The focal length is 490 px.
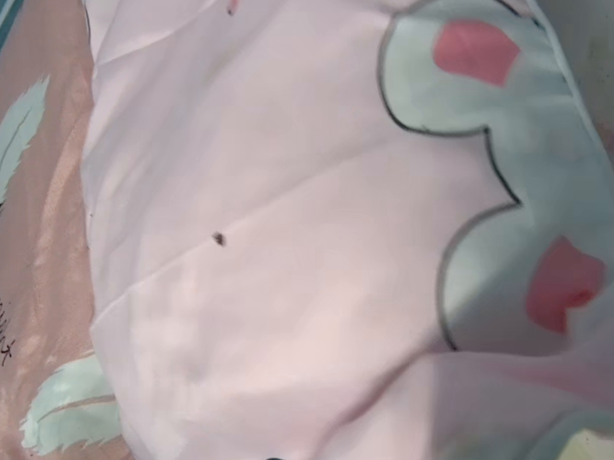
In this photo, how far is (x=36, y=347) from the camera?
0.49 metres

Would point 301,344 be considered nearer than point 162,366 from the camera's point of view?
Yes

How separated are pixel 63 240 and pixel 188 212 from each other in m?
0.31

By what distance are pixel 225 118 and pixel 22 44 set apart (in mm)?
518

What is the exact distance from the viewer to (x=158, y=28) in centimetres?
30.4

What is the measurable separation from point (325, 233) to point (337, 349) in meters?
0.03

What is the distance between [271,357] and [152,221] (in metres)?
0.10

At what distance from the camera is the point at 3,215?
2.007ft

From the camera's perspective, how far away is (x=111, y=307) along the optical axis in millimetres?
279

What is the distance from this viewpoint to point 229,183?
0.666 ft

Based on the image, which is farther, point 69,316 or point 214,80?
point 69,316

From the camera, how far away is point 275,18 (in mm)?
190

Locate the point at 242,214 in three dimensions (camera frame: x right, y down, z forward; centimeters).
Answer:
(-2.3, -0.5, 19.5)

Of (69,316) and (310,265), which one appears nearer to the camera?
(310,265)

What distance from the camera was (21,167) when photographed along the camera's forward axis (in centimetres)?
58.6

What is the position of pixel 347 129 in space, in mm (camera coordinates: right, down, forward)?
(14, -30, 158)

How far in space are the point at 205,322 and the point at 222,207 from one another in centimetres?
4.5

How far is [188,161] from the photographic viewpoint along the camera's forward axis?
0.23m

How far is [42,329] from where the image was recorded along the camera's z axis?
1.605 ft

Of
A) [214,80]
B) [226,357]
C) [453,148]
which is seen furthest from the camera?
[214,80]

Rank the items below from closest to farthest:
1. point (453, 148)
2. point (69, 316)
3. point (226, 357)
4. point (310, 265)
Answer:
point (453, 148) < point (310, 265) < point (226, 357) < point (69, 316)

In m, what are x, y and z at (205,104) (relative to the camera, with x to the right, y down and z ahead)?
(-0.043, -0.052, 0.227)

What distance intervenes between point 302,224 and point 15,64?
1.928 ft
